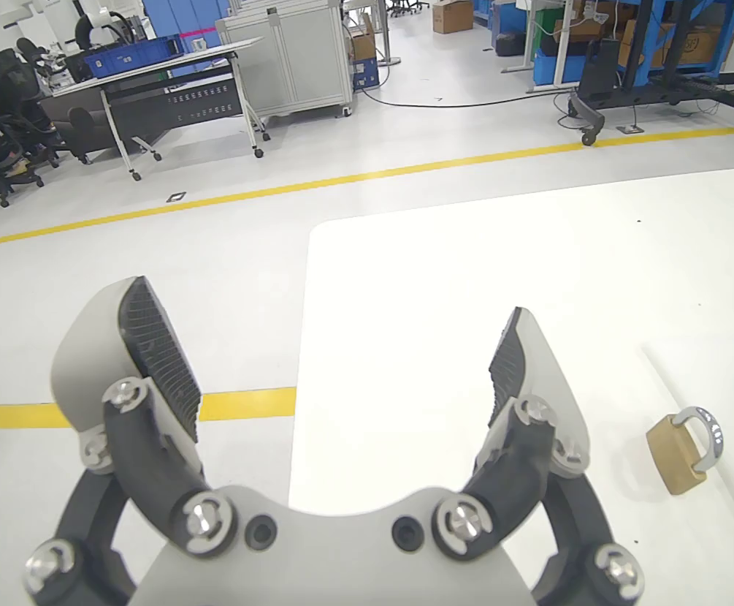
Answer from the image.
The estimated depth of the brass lock at pixel [673, 455] from the camera is 0.24 meters.
The estimated depth of the point at [361, 525] from the camera is 0.06 meters.
The estimated depth of the point at [408, 454] from the camera is 0.28 meters.
The estimated depth of the point at [391, 120] from the camera is 2.64 meters.
The estimated depth of the point at [177, 175] from the camera is 2.49 meters.
The estimated depth of the point at [155, 6] from the camera is 2.96 meters.
The estimated depth of the point at [254, 523] from the camera is 0.06 meters.
